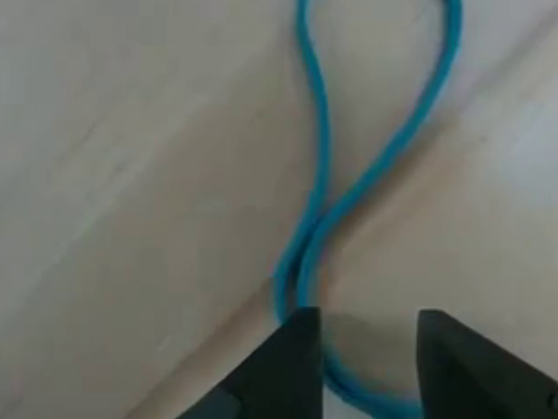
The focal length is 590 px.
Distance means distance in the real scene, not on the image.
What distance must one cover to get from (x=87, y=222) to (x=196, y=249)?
0.78 inches

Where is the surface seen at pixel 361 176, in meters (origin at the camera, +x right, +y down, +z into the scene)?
(0.015, -0.006, 0.105)

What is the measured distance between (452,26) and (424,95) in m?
0.01

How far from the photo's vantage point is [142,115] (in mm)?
105

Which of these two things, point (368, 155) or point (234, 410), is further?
point (368, 155)

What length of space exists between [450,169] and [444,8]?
28 millimetres

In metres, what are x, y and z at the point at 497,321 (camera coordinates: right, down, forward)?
(0.042, 0.021, 0.108)

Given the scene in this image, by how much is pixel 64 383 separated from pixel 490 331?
8.1 centimetres

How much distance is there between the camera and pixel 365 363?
0.11 m

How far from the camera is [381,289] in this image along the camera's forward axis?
0.354 feet

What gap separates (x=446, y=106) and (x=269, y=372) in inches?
2.25

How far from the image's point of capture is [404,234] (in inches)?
4.19

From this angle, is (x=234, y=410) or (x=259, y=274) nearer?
(x=234, y=410)

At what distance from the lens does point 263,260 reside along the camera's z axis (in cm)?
10.8

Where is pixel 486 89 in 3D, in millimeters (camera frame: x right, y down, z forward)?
(37, -21, 103)

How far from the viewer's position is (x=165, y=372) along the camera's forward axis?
11.1cm

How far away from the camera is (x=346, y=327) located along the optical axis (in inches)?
4.29

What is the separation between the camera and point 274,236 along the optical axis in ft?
0.35

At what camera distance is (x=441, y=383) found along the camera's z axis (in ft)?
0.29

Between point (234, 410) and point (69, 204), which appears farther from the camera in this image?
point (69, 204)

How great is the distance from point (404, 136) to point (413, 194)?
0.035 ft
